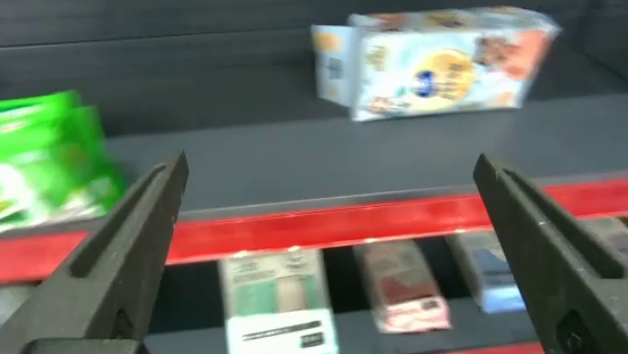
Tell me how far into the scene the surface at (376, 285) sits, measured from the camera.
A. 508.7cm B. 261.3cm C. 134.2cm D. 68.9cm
D
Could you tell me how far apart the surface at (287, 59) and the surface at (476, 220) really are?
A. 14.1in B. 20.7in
A
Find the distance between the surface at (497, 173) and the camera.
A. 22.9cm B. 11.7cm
B
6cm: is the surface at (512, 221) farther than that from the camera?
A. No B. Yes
B
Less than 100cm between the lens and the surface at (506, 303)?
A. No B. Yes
B
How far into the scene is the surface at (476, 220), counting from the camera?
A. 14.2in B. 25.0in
A
